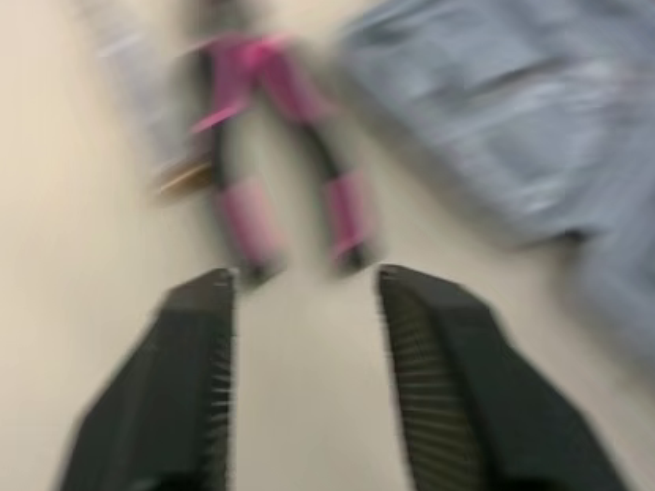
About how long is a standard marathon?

A standard marathon is about 42.2 kilometres long.

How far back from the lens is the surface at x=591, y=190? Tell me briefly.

The camera is 24.2 centimeters from the surface at x=591, y=190.

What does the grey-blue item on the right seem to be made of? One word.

Fabric

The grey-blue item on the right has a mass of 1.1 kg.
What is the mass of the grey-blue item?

1.1 kg

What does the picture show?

A blurry view past two dark ribbed gripper fingers shows a pink-and-black hand tool, a crumpled grey-blue cloth-like item and a pale object with a brownish end on a light surface.

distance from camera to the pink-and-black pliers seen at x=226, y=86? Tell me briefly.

Its depth is about 21.4 centimeters.

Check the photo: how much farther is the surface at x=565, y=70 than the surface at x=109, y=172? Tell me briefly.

My estimate is 8.4 centimeters.

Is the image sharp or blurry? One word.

Blurry

